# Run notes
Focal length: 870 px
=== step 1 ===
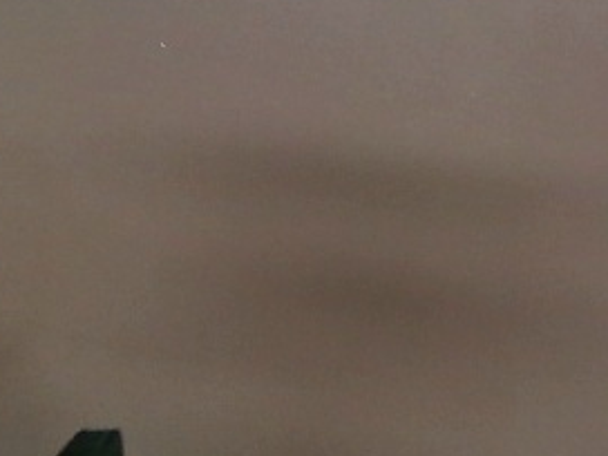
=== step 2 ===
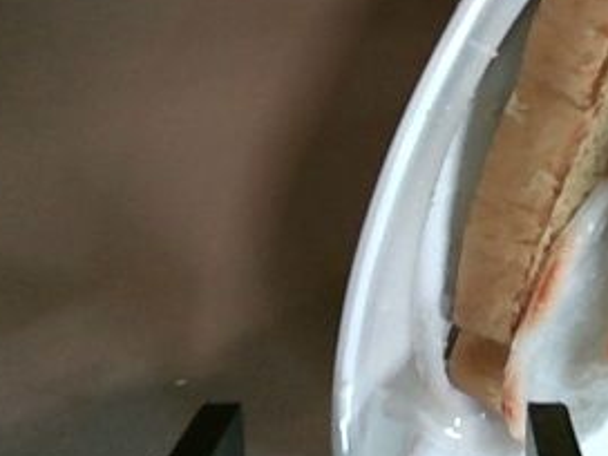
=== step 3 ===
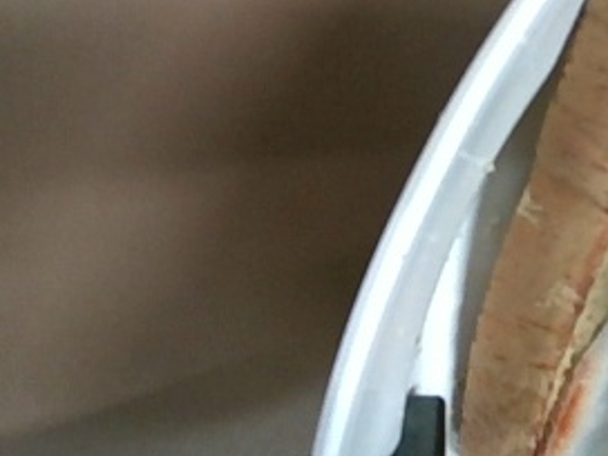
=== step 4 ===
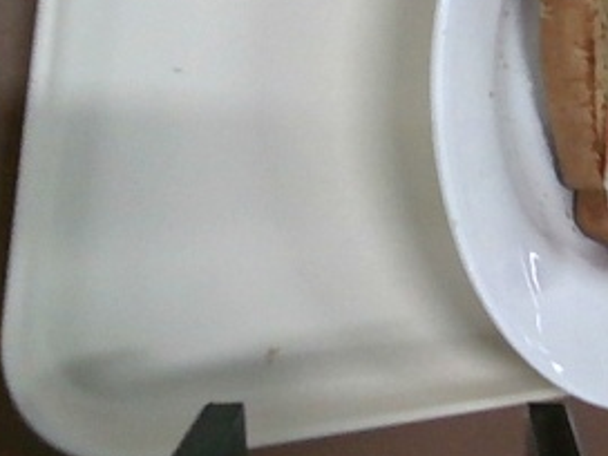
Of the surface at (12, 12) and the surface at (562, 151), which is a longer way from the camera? I'd go with the surface at (562, 151).
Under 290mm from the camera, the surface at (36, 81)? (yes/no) yes
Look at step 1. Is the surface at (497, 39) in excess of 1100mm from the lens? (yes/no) no
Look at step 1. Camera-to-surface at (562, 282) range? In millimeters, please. Roughly 579mm from the viewpoint.
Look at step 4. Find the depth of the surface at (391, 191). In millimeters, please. Around 239mm.
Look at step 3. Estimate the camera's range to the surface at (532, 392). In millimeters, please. 144mm from the camera.
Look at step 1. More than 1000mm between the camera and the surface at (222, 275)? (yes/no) no
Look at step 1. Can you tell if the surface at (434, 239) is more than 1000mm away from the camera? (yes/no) no
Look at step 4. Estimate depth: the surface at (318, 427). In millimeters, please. About 238mm from the camera.
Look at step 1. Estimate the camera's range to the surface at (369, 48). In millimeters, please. 558mm, roughly.
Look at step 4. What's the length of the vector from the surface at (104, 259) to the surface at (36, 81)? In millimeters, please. roughly 43mm
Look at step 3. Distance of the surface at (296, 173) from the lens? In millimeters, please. 175mm or so.
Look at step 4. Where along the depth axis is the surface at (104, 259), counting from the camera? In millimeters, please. Approximately 205mm.
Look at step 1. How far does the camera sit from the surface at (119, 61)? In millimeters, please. Maybe 590mm.
